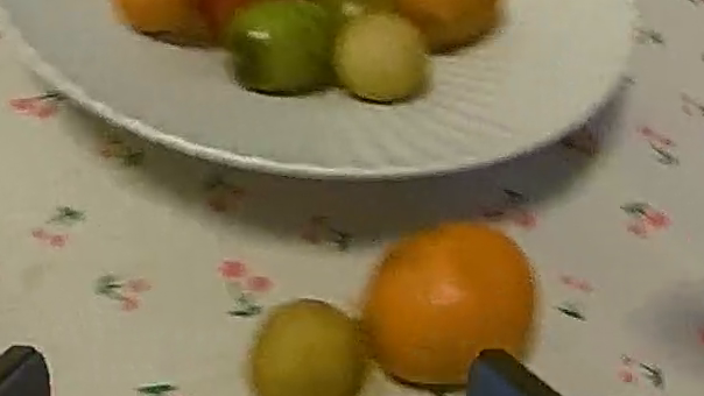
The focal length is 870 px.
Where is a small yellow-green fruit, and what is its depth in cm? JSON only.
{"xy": [307, 358], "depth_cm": 19.3}
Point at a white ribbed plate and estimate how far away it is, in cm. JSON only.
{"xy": [551, 29], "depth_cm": 27.3}
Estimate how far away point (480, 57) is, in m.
0.274
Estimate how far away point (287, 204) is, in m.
0.251
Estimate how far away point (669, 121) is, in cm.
28.4
